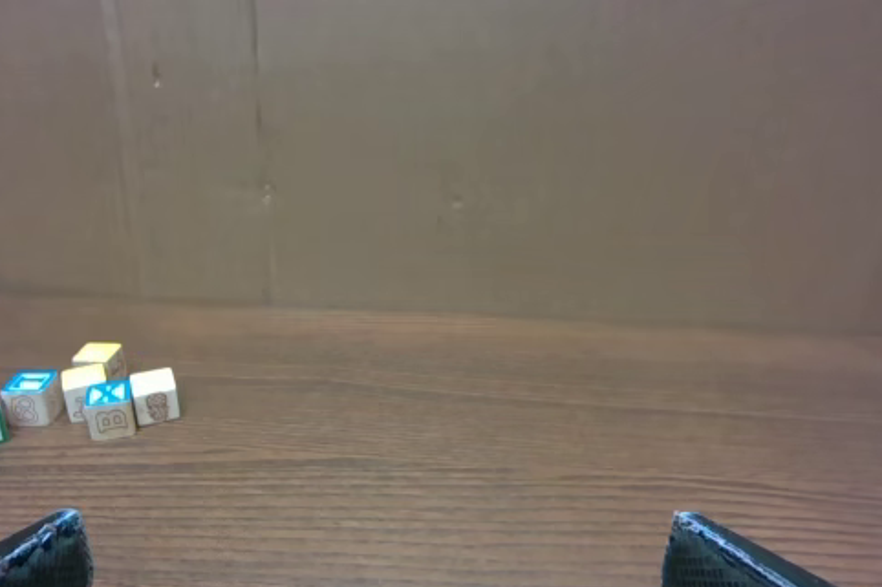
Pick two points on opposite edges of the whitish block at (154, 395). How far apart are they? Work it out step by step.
Actual size ≈ 3.7 cm
Edges: (150, 372), (160, 421)
Size in pixels = √((160 − 150)² + (421 − 372)²) = 50 px
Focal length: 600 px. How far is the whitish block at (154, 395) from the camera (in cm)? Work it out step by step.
Depth = focal length × actual size ÷ size in pixels = 600 × 3.7 ÷ 50 = 44.4 cm
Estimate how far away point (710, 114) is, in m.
0.52
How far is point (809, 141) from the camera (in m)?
0.52
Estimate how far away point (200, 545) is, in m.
0.34
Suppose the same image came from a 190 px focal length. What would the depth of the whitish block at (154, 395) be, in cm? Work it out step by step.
Depth = focal length × actual size ÷ size in pixels = 190 × 3.7 ÷ 50 = 14.1 cm
